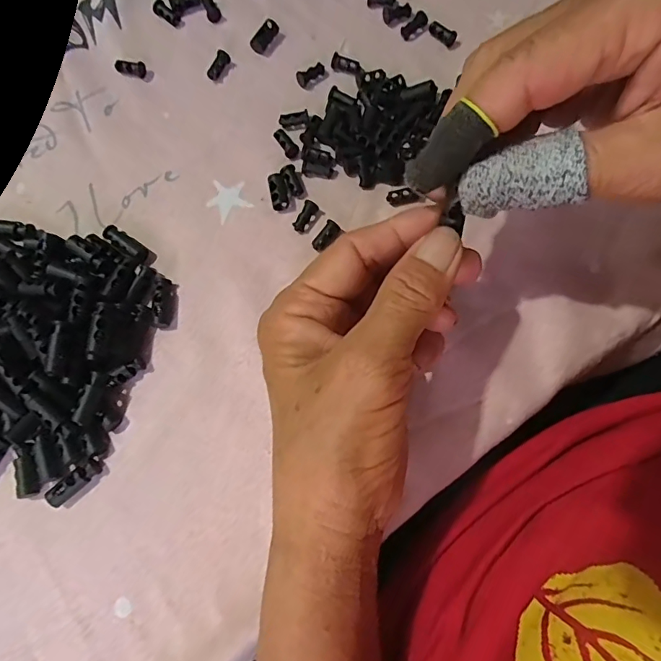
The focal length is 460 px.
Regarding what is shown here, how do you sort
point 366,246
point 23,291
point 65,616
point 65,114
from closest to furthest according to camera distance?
1. point 366,246
2. point 65,616
3. point 23,291
4. point 65,114

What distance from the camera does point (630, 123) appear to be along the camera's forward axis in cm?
14.7

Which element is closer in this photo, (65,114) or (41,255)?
(41,255)

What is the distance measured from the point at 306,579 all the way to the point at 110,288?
0.160 m

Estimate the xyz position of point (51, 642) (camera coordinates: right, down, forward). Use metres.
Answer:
(-0.122, 0.136, 0.202)

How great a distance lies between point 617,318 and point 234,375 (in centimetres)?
19.0

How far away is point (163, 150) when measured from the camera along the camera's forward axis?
0.260m

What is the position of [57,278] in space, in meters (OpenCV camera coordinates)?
(-0.133, -0.025, 0.226)

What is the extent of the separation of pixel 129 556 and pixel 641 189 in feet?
0.819

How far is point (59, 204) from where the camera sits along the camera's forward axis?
254 mm

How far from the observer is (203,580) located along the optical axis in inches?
8.15

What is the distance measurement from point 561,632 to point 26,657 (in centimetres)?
21.7

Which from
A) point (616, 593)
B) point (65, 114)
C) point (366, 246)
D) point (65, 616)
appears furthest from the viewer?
point (65, 114)

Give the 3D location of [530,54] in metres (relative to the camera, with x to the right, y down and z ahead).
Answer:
(0.060, -0.083, 0.140)

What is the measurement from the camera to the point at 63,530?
0.212 m

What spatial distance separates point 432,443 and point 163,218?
18.3cm

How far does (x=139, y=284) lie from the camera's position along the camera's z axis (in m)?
0.235

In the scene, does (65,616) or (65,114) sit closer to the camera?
(65,616)

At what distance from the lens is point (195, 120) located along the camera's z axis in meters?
0.266

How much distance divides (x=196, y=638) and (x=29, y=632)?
7.5cm

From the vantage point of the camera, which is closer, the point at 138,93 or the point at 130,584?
the point at 130,584

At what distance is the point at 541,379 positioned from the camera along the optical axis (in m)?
0.225

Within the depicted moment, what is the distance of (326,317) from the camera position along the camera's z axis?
0.591 feet
